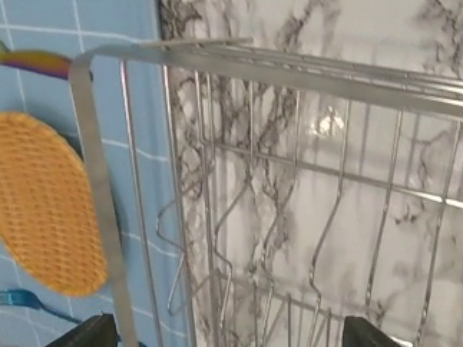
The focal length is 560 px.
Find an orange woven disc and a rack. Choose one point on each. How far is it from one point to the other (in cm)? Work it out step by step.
Orange woven disc: pixel (29, 174), depth ≈ 50.8 cm
Rack: pixel (427, 205), depth ≈ 33.2 cm
Offset in the image plane ≈ 30.9 cm
Depth offset = 50.8 - 33.2 = 17.6 cm
Distance = √(offset in the image plane² + depth offset²) = √(30.9² + 17.6²) = 35.6 cm
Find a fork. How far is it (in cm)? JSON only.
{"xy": [5, 298], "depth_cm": 64.6}
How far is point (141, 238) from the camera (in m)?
0.482
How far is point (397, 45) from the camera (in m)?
0.299
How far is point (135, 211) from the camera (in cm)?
46.8
